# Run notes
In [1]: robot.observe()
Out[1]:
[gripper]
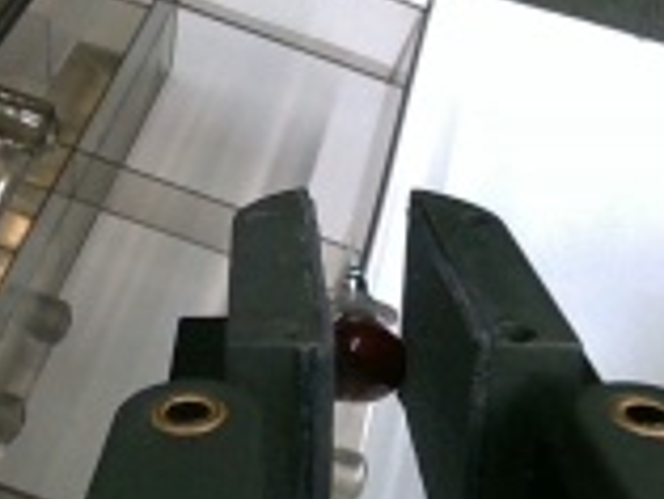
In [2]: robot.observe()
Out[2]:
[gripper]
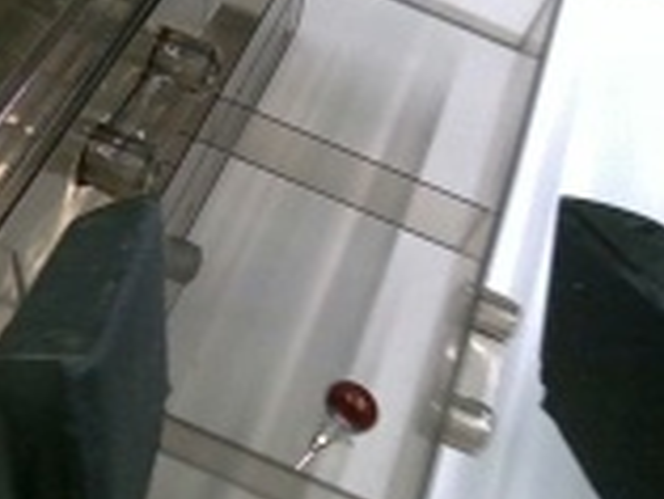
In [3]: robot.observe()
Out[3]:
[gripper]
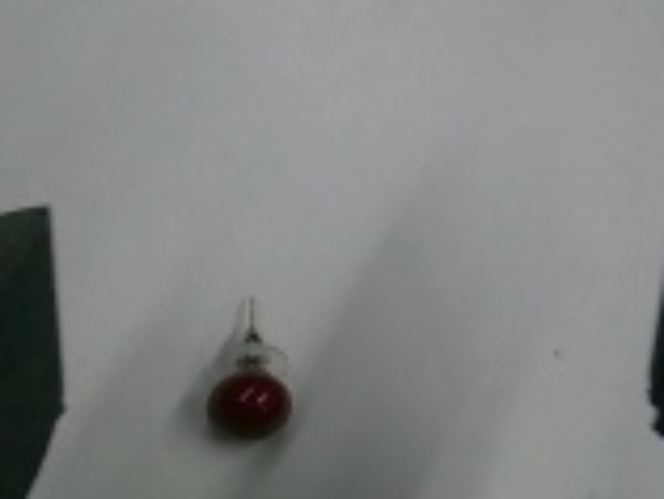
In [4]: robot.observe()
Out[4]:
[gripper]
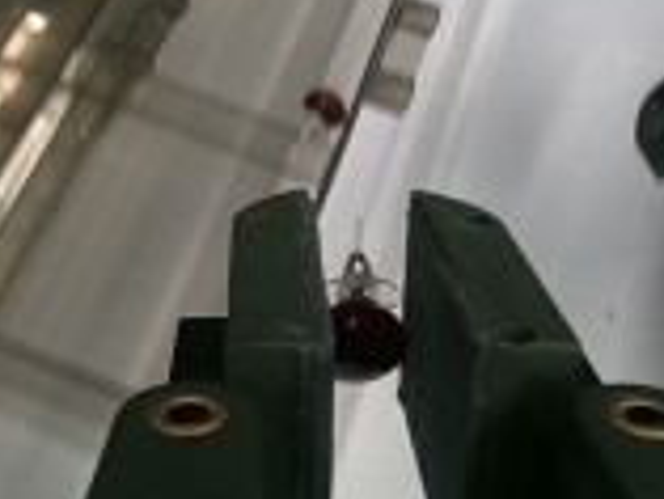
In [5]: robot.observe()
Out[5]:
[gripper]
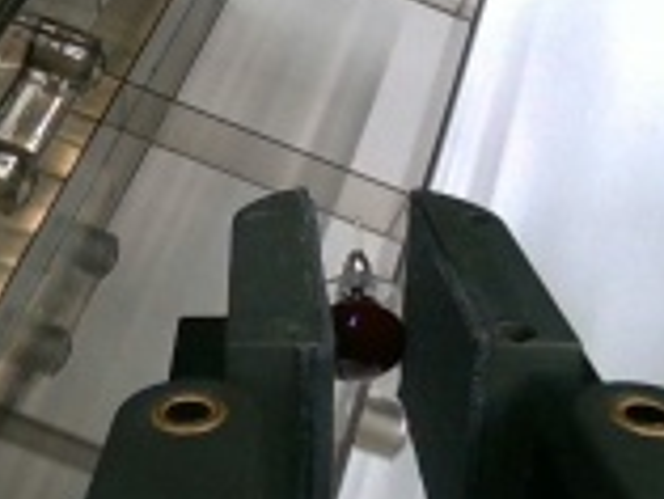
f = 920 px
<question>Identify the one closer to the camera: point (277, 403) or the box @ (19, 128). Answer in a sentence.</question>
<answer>From the camera's viewpoint, the closer of point (277, 403) and the box @ (19, 128) is point (277, 403).</answer>
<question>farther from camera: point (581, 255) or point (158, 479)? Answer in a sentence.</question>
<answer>Seen from the camera, of point (581, 255) and point (158, 479) the further one is point (581, 255).</answer>
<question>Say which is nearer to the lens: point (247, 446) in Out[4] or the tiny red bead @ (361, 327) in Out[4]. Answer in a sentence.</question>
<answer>Between point (247, 446) in Out[4] and the tiny red bead @ (361, 327) in Out[4], the one that comes first in depth is point (247, 446) in Out[4].</answer>
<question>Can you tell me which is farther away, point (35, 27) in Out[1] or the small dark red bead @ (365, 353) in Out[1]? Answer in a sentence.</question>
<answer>Seen from the camera, of point (35, 27) in Out[1] and the small dark red bead @ (365, 353) in Out[1] the further one is point (35, 27) in Out[1].</answer>
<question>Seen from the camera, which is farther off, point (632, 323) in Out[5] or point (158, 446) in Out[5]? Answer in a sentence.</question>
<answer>Comparing how far point (632, 323) in Out[5] and point (158, 446) in Out[5] are from the camera, the farther is point (632, 323) in Out[5].</answer>
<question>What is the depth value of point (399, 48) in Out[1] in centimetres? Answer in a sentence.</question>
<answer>Looking through the camera, point (399, 48) in Out[1] is about 24.3 cm away.</answer>
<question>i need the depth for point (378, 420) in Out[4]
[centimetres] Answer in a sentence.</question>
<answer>The camera sees point (378, 420) in Out[4] at a depth of 23.7 cm.</answer>
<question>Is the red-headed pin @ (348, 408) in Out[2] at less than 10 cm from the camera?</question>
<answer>no</answer>
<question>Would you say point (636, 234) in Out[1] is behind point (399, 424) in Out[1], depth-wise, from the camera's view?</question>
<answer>yes</answer>
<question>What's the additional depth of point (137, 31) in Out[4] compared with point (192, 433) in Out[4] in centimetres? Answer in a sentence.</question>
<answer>With point (192, 433) in Out[4] set to zero depth, point (137, 31) in Out[4] sits at 17.6 cm.</answer>
